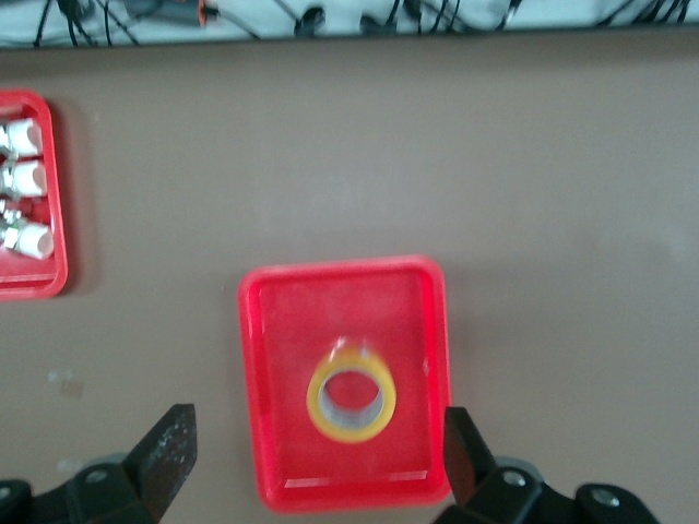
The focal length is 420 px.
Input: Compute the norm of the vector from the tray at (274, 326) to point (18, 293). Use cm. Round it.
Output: 34 centimetres.
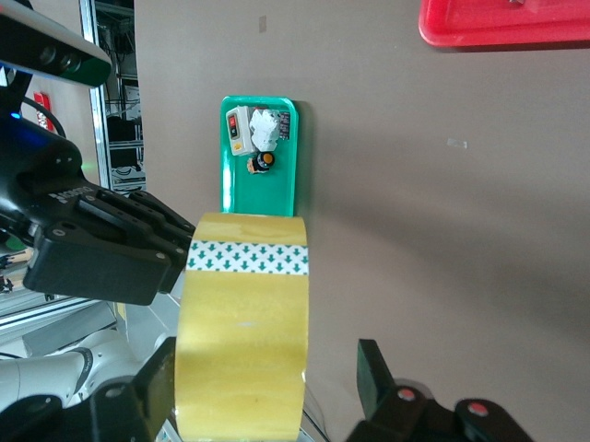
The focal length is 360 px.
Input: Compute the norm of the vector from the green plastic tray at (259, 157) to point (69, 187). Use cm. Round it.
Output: 55 centimetres.
